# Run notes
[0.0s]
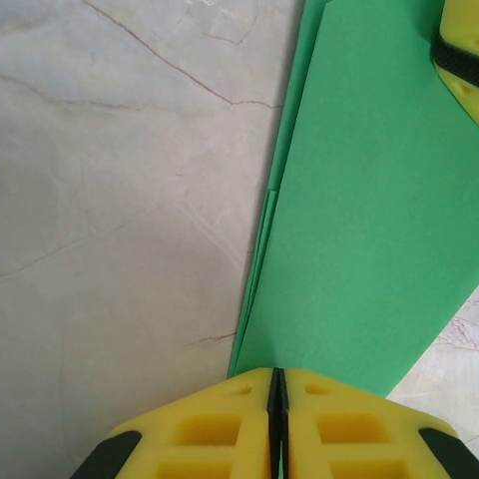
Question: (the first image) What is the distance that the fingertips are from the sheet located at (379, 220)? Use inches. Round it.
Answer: 2

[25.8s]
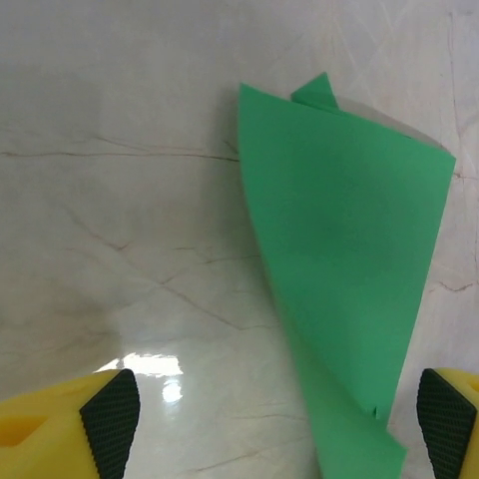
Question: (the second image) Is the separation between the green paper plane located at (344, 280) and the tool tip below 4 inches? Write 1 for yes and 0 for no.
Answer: 1

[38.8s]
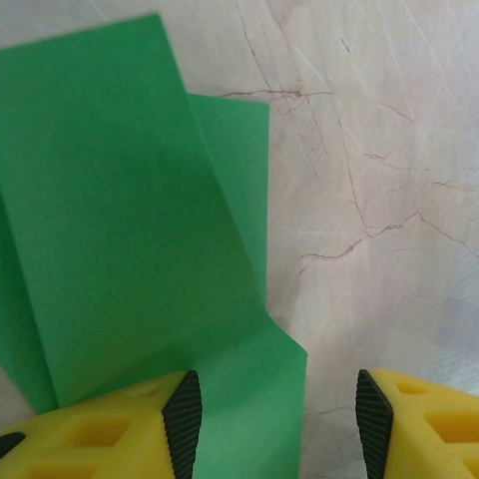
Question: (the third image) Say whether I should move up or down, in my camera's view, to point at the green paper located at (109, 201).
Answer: up

